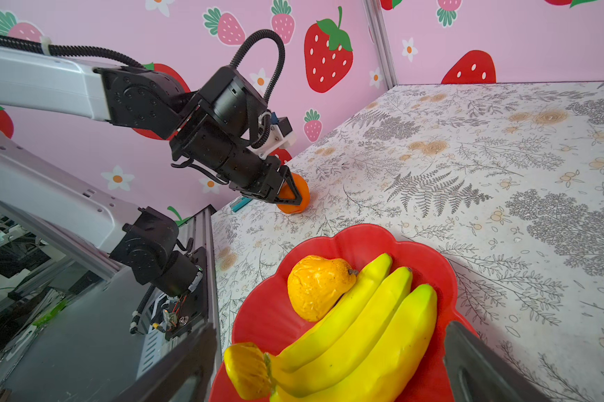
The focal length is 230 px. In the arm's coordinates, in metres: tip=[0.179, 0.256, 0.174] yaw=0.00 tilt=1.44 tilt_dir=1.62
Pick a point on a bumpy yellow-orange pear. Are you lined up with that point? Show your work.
Bumpy yellow-orange pear: pixel (314, 285)
Where the gripper would land if lowered straight down: below the picture
Offset right in the picture ≈ -0.059 m
Offset up in the picture ≈ 0.110 m
Picture right, in the arm's axes = (cos(yaw), sin(yaw)) = (cos(0.00), sin(0.00)) = (1.000, 0.000)
Picture up, in the arm's axes = (-sin(yaw), cos(yaw)) = (0.000, 1.000)
Move = offset right × picture right + offset up × picture up = -0.059 × (1.000, 0.000) + 0.110 × (0.000, 1.000) = (-0.059, 0.110) m
Target = tip + move = (0.179, 0.256) + (-0.059, 0.110) = (0.120, 0.366) m
Length of the move = √((-0.059)² + 0.110²) = 0.125 m
Lined up (within 0.02 m)? 0.125 ≥ 0.02, so no
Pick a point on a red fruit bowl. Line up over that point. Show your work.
Red fruit bowl: pixel (260, 325)
Where the gripper would land if lowered straight down: below the picture
Offset right in the picture ≈ -0.145 m
Offset up in the picture ≈ 0.104 m
Picture right, in the arm's axes = (cos(yaw), sin(yaw)) = (cos(0.00), sin(0.00)) = (1.000, 0.000)
Picture up, in the arm's axes = (-sin(yaw), cos(yaw)) = (0.000, 1.000)
Move = offset right × picture right + offset up × picture up = -0.145 × (1.000, 0.000) + 0.104 × (0.000, 1.000) = (-0.145, 0.104) m
Target = tip + move = (0.179, 0.256) + (-0.145, 0.104) = (0.034, 0.360) m
Length of the move = √((-0.145)² + 0.104²) = 0.178 m
Lined up already (within 0.02 m)? 0.178 ≥ 0.02, so no
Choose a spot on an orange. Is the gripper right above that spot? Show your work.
Orange: pixel (303, 195)
Where the gripper would land if lowered straight down: below the picture
Offset right in the picture ≈ -0.105 m
Offset up in the picture ≈ 0.331 m
Picture right, in the arm's axes = (cos(yaw), sin(yaw)) = (cos(0.00), sin(0.00)) = (1.000, 0.000)
Picture up, in the arm's axes = (-sin(yaw), cos(yaw)) = (0.000, 1.000)
Move = offset right × picture right + offset up × picture up = -0.105 × (1.000, 0.000) + 0.331 × (0.000, 1.000) = (-0.105, 0.331) m
Target = tip + move = (0.179, 0.256) + (-0.105, 0.331) = (0.074, 0.587) m
Length of the move = √((-0.105)² + 0.331²) = 0.347 m
Lined up (within 0.02 m)? 0.347 ≥ 0.02, so no
